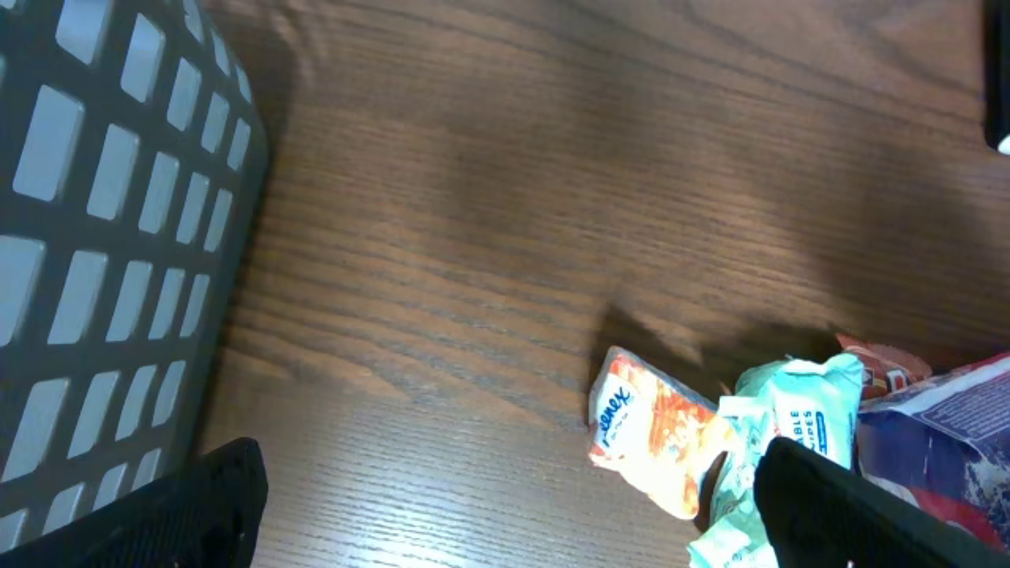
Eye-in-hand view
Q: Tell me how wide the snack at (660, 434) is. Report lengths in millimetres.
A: The snack at (660, 434) measures 57 millimetres across.
